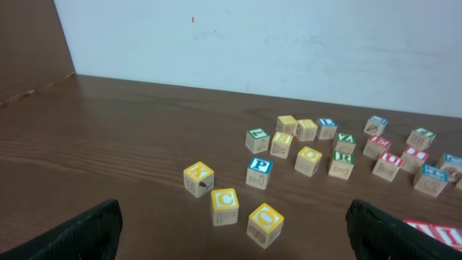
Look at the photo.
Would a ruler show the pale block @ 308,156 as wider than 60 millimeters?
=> no
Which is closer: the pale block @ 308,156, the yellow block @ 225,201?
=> yellow block
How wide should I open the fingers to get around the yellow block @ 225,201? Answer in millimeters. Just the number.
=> 29
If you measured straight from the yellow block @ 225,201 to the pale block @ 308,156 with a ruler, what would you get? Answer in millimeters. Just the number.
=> 155
